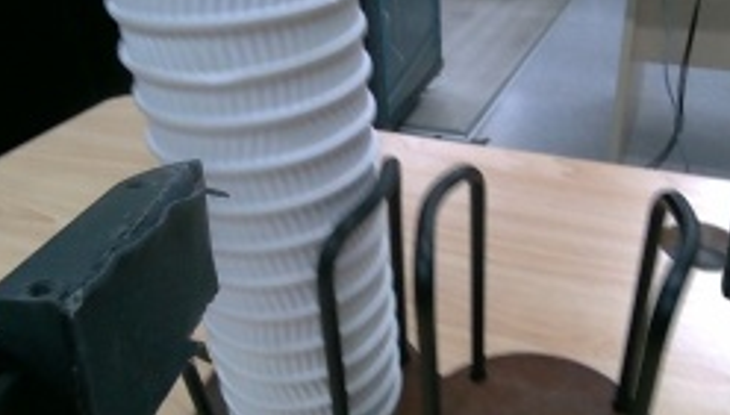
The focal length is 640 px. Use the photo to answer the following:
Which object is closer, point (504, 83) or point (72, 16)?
point (72, 16)

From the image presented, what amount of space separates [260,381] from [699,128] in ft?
6.203

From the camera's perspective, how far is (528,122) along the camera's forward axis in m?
1.946

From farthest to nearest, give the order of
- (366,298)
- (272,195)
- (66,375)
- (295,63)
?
1. (366,298)
2. (272,195)
3. (295,63)
4. (66,375)

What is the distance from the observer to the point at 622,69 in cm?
147.4

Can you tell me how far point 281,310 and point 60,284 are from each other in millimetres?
164

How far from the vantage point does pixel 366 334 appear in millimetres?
252

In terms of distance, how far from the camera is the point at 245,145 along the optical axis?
0.193 meters

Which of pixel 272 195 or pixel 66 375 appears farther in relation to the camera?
pixel 272 195

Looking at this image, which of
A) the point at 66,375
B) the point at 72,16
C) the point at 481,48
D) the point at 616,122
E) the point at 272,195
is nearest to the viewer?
the point at 66,375

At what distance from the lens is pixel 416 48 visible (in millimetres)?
1984

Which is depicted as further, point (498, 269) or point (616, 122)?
point (616, 122)

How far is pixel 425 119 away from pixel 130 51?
185.9 cm

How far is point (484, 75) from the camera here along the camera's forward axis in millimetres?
2282

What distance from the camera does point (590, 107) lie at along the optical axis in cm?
198.7

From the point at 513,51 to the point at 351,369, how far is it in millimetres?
2366

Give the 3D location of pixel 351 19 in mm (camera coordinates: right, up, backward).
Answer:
(-4, 58, -195)

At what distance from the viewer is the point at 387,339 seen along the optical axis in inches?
10.72

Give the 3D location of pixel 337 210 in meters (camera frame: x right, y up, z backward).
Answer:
(-0.009, -0.001, -0.215)

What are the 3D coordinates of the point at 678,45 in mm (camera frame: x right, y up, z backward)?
(708, 365, -1367)

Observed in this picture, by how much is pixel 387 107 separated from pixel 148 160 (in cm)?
129.8

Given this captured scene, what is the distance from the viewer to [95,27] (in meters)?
1.346
